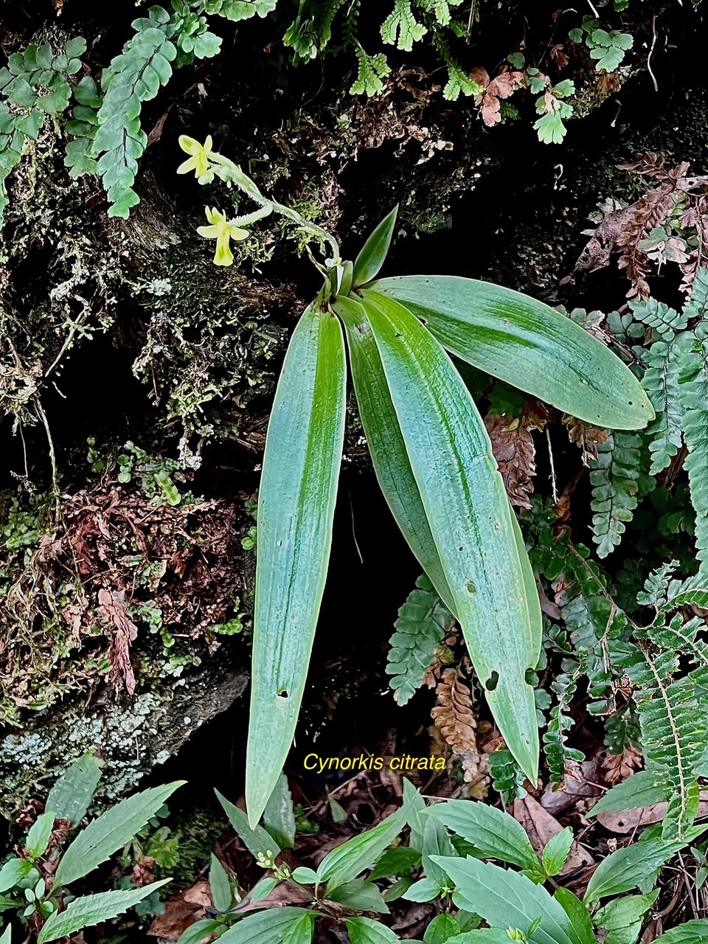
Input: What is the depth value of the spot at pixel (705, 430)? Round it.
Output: 0.35 m
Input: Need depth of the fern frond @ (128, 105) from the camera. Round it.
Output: 0.33 m
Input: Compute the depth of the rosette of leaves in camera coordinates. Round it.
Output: 0.32 m
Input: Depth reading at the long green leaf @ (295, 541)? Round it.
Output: 0.32 m
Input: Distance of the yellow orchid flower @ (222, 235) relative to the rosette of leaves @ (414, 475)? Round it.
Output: 0.10 m
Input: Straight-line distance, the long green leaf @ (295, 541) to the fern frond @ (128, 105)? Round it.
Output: 0.16 m
